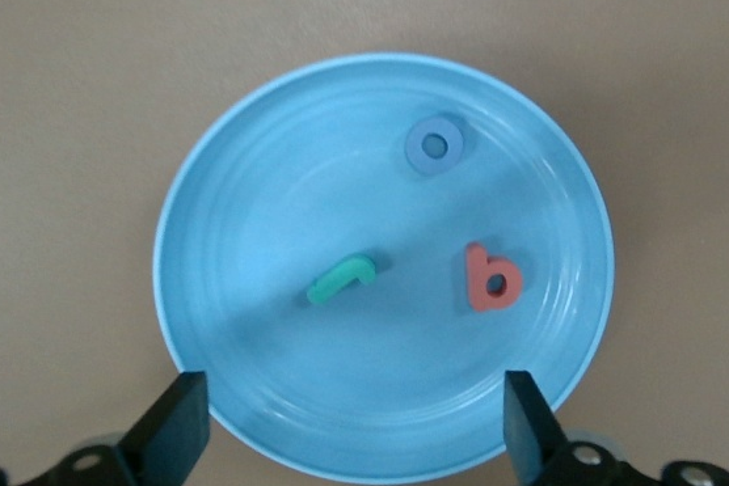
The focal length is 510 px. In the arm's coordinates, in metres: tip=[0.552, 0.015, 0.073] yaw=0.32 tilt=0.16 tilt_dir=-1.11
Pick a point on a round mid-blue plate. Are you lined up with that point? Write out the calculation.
Round mid-blue plate: pixel (373, 387)
Spot straight below the gripper: (363, 283)
Offset right in the picture: about 0.003 m
Offset up in the picture: about -0.055 m
Picture right, in the arm's axes = (cos(yaw), sin(yaw)) = (cos(0.32), sin(0.32)) = (0.949, 0.315)
Picture up, in the arm's axes = (-sin(yaw), cos(yaw)) = (-0.315, 0.949)
Move = offset right * picture right + offset up * picture up = 0.003 * (0.949, 0.315) + (-0.055) * (-0.315, 0.949) = (0.020, -0.051) m
Target = tip + move = (0.552, 0.015) + (0.020, -0.051) = (0.572, -0.036) m
Length of the move = sqrt(0.020^2 + (-0.051)^2) = 0.055 m
Lined up (within 0.02 m)? 0.055 >= 0.02, so no
